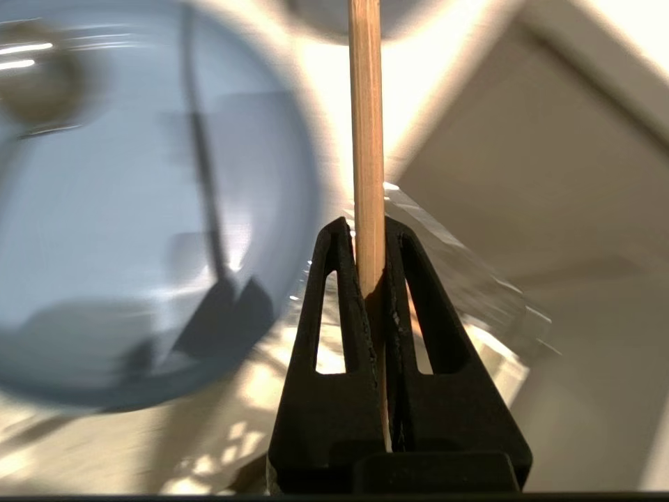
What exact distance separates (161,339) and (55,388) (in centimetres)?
5.3

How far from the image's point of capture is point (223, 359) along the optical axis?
0.23 m

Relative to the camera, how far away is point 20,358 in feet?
0.69

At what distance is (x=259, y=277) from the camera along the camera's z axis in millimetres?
235

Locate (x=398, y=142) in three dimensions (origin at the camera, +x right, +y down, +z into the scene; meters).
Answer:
(0.039, -0.067, 0.280)

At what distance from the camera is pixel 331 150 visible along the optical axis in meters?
0.27

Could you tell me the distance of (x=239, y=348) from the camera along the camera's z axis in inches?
9.04

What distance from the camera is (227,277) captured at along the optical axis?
23.3 centimetres

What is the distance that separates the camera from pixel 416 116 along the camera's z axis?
28.6 centimetres

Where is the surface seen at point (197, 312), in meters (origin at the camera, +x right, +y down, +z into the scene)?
(-0.070, 0.031, 0.230)

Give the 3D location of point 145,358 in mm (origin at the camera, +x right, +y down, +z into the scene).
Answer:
(-95, 54, 224)

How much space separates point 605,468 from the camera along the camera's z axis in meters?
0.41

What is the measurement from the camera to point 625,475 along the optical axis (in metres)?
0.40
